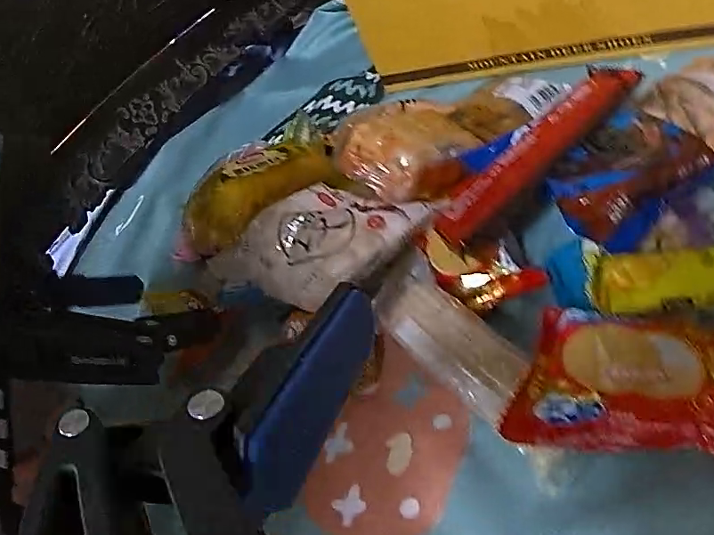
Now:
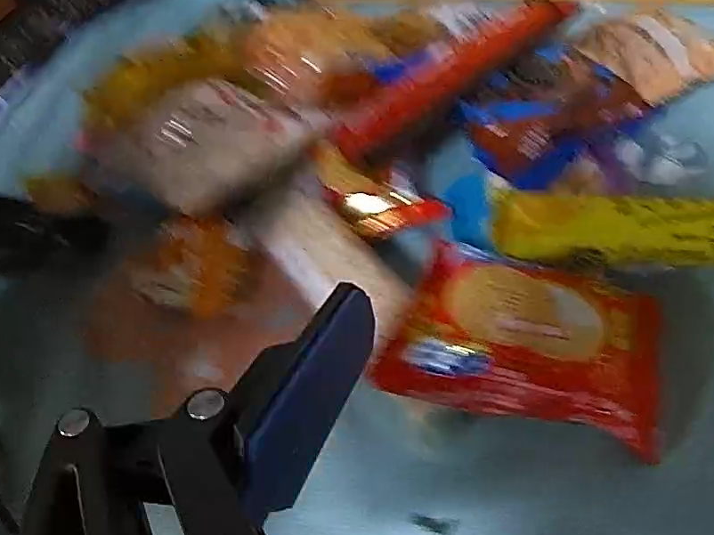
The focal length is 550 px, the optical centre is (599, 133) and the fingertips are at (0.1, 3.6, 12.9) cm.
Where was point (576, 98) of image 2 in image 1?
[651, 159]
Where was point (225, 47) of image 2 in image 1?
[312, 149]
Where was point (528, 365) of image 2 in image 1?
[638, 406]
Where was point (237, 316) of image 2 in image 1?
[367, 395]
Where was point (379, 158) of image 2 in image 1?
[479, 240]
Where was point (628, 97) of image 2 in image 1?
[698, 150]
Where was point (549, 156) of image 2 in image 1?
[634, 217]
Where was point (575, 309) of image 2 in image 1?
[675, 353]
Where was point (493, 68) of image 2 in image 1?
[572, 144]
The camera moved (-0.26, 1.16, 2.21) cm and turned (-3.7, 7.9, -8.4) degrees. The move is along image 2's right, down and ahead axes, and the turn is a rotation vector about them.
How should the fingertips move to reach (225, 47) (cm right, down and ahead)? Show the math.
Same point in image 1: (312, 149)
Lens distortion: too large to triangulate
Depth: about 23.2 cm
Right of the camera: about -19.2 cm
Down from the camera: about -4.4 cm
Offset = (right, down, depth) - fingertips = (-19.2, -4.4, 23.2) - (0.1, 3.6, 12.9) = (-19.3, -8.0, 10.3) cm
Between the fingers? no
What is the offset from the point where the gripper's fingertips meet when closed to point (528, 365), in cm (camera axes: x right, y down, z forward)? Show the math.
Same point in image 1: (638, 406)
Lens distortion: too large to triangulate
Depth: about 13.6 cm
Right of the camera: about -1.9 cm
Down from the camera: about 6.2 cm
Offset = (right, down, depth) - fingertips = (-1.9, 6.2, 13.6) - (0.1, 3.6, 12.9) = (-2.0, 2.6, 0.7) cm
Between the fingers? no
